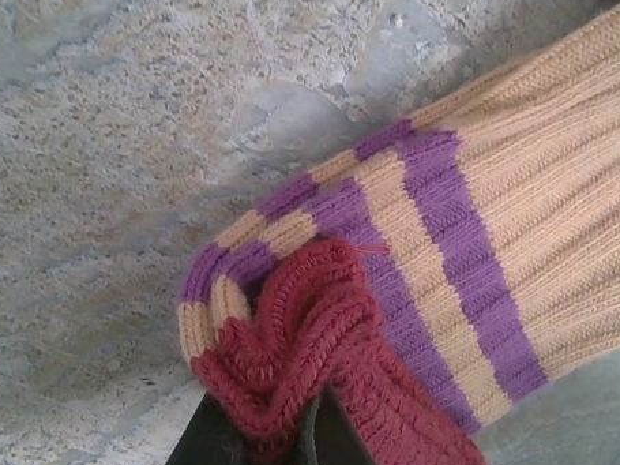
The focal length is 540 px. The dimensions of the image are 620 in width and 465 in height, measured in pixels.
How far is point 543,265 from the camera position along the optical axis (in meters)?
0.125

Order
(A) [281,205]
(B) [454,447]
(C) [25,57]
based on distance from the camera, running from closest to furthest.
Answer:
(C) [25,57] < (A) [281,205] < (B) [454,447]

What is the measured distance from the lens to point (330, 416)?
7.2 centimetres

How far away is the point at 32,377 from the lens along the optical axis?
0.095 meters

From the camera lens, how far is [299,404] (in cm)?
8.1

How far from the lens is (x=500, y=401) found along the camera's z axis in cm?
13.7

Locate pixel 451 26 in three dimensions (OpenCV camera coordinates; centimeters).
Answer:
(2.8, -4.1, 10.7)

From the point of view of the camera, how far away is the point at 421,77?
0.108m

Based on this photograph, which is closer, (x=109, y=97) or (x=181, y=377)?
(x=109, y=97)

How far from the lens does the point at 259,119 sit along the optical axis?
9.7cm

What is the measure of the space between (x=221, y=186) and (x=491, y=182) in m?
0.055

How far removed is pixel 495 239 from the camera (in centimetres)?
11.7

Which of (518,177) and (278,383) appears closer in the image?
(278,383)

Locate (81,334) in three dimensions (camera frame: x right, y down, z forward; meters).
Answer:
(-0.042, 0.019, 0.096)

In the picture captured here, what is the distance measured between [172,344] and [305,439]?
4.6cm

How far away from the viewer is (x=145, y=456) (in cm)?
11.1

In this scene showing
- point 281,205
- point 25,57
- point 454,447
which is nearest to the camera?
point 25,57

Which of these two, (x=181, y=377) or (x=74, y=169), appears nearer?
(x=74, y=169)

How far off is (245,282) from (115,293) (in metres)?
0.025

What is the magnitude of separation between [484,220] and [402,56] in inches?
1.48

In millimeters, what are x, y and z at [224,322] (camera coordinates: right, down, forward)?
(-14, 15, 89)

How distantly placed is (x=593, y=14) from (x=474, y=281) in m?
0.065

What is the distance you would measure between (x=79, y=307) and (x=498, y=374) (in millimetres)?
97
